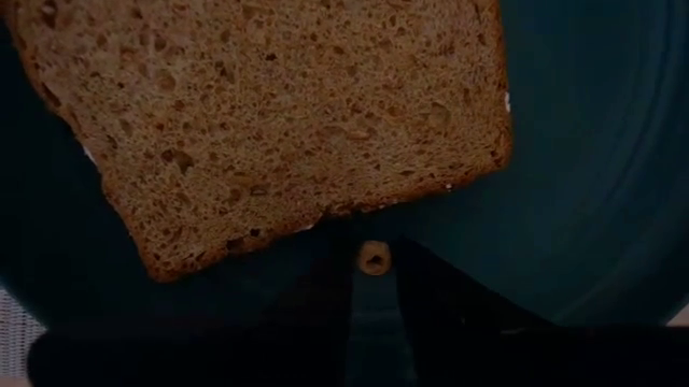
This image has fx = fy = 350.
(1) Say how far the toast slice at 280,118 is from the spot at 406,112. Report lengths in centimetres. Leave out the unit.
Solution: 3.3
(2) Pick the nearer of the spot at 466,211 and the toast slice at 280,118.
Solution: toast slice at 280,118
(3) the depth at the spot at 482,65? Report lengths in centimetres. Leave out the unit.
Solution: 9.1
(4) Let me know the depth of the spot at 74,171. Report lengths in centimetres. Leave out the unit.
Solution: 9.6
